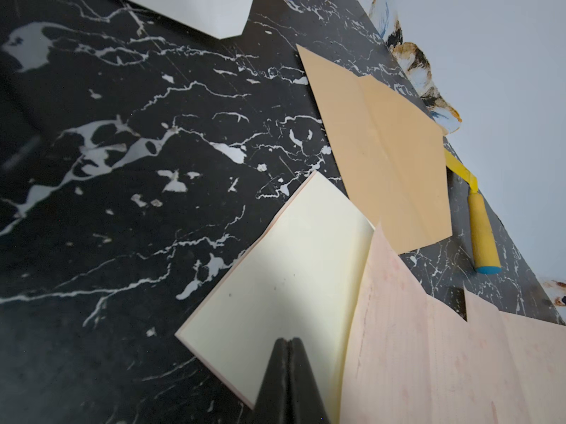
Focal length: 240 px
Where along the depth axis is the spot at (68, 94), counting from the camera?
4.4in
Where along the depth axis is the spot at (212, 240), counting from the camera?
4.9in
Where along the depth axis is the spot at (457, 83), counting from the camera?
17.2in
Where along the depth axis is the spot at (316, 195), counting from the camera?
7.2in
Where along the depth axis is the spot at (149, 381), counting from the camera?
3.5in
